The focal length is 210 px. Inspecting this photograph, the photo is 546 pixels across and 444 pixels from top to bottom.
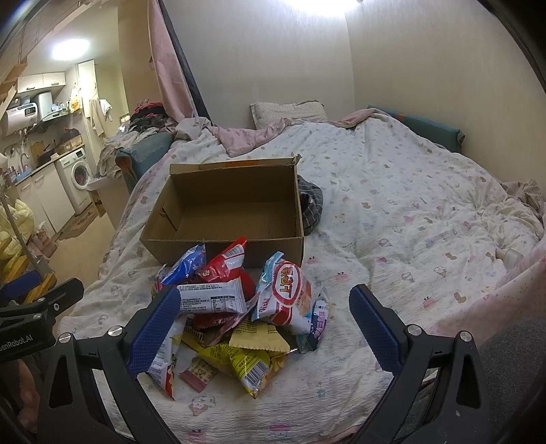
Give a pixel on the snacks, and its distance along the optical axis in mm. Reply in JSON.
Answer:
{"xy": [238, 307], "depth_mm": 218}

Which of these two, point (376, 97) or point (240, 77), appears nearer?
point (376, 97)

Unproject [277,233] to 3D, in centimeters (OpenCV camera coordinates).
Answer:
(2.7, 1.1, 42.9)

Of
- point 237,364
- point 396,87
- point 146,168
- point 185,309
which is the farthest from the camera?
point 396,87

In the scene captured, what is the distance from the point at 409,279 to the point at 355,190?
1.037 ft

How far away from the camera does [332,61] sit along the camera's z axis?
4.533ft

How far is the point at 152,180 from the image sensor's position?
0.61 m

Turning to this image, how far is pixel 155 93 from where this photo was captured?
1224mm

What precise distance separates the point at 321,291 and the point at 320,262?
7.0 centimetres

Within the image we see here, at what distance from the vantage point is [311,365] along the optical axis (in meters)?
0.20

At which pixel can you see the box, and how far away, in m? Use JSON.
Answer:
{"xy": [228, 211], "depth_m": 0.485}

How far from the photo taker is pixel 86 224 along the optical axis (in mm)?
1718

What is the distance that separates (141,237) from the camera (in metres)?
0.33

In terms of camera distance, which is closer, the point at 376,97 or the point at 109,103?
the point at 376,97

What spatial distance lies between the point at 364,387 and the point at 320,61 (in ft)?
6.85

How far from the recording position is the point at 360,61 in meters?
1.26

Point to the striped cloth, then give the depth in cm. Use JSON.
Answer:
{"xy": [311, 208], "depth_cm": 43.2}

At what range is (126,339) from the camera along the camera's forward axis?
0.06m

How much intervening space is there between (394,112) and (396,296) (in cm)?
133.6

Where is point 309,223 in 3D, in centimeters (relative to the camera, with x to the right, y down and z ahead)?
(9.4, -0.9, 43.7)
